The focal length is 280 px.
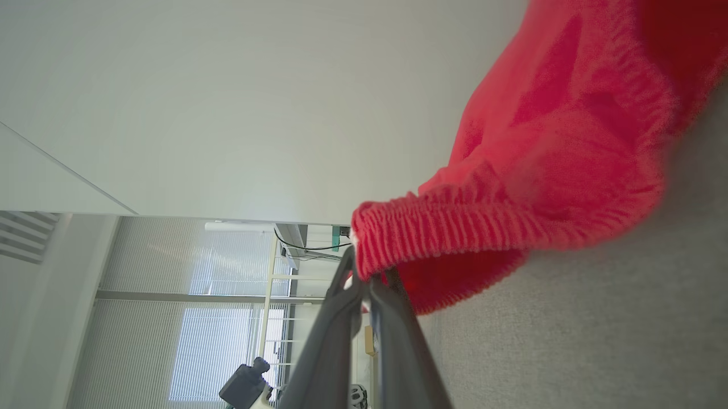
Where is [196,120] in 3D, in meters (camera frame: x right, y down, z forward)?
(-0.346, -0.174, 0.580)

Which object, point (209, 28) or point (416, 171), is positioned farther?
point (416, 171)

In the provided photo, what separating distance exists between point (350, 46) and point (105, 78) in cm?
43.7

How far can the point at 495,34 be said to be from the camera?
39.8 cm

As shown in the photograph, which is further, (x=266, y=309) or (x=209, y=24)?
(x=266, y=309)

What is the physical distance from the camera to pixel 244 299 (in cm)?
210.4

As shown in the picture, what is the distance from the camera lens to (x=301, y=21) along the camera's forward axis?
1.294 ft

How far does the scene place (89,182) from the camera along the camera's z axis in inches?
30.98

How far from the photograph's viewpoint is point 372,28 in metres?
0.400

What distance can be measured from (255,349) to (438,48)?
2.258 metres

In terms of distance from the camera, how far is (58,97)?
0.506 metres

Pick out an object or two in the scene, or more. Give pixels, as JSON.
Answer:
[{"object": "ribbed elastic band", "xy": [443, 232]}]

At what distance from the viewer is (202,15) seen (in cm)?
38.4

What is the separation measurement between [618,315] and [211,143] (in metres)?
0.731

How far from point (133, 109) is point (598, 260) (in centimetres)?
74.1

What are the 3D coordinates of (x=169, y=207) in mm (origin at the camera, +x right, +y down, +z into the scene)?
(-660, 16, 949)

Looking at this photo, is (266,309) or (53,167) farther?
(266,309)

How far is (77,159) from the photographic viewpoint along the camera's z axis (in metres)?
0.697
